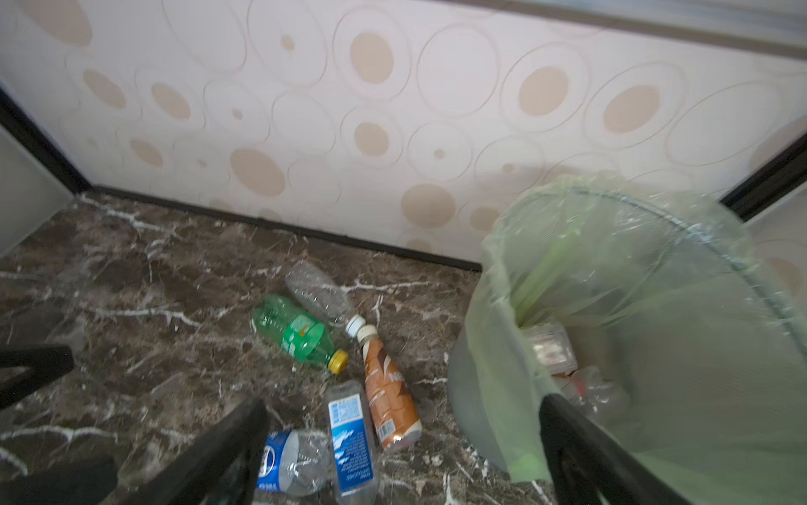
### Tell me how much farther the gripper must advance to line up with the bin at column 655, row 314.
19.7 cm

### To center the gripper on the bin at column 655, row 314, go left or right?
right

